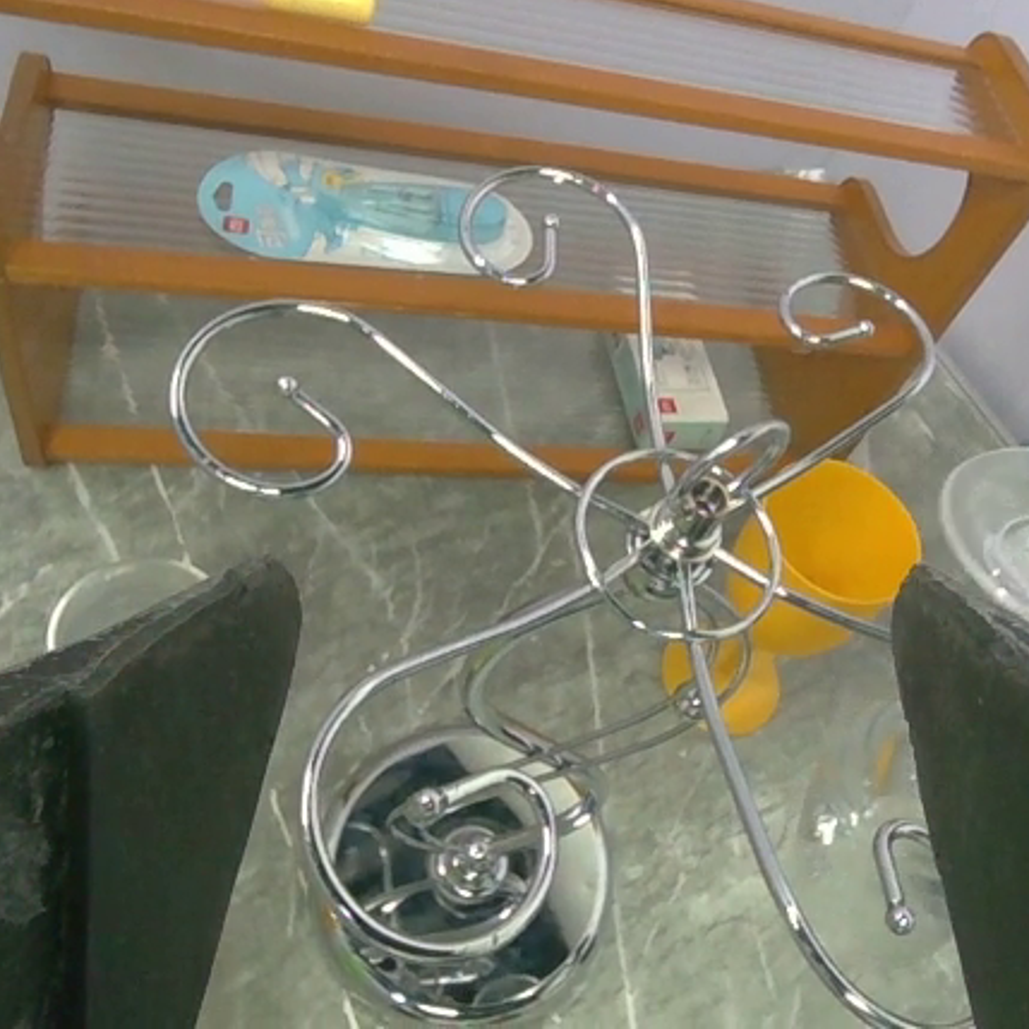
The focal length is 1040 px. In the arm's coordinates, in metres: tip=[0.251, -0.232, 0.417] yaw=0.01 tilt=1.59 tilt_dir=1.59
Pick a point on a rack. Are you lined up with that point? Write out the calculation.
Rack: pixel (500, 22)
Going straight down, the gripper lands: below the image
Gap right in the image ≈ -0.023 m
Gap up in the image ≈ 0.352 m
Image right, in the arm's axes = (cos(yaw), sin(yaw)) = (cos(0.01), sin(0.01)) = (1.000, 0.010)
Image up, in the arm's axes = (-sin(yaw), cos(yaw)) = (-0.010, 1.000)
Move = gap right · image right + gap up · image up = -0.023 · (1.000, 0.010) + 0.352 · (-0.010, 1.000) = (-0.027, 0.352) m
New position = tip + move = (0.251, -0.232) + (-0.027, 0.352) = (0.224, 0.120) m
Distance to move = √((-0.027)² + 0.352²) = 0.353 m
Lined up (within 0.02 m)? 0.353 ≥ 0.02, so no
